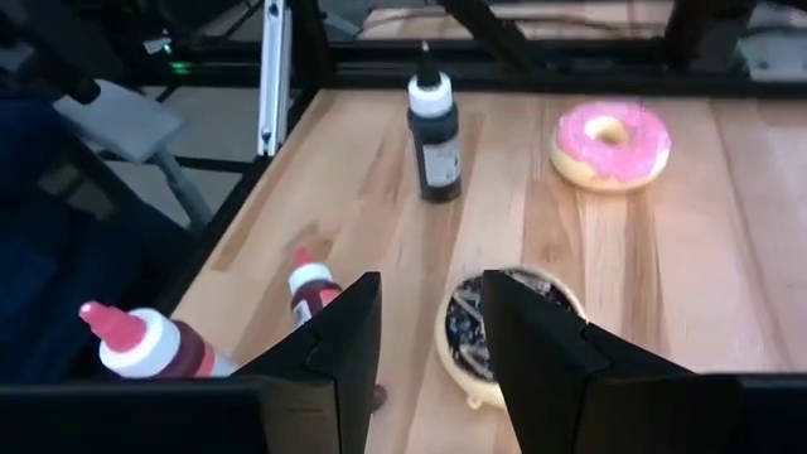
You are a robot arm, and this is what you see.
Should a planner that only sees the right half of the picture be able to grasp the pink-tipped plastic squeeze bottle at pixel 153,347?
No

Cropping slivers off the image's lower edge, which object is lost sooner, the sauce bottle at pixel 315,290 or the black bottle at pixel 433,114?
The sauce bottle

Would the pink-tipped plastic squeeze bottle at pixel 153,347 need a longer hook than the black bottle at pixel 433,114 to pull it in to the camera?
No

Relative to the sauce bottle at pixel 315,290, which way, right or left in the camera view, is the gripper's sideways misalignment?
Right

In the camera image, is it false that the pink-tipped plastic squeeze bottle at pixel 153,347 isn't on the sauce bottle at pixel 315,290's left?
Yes

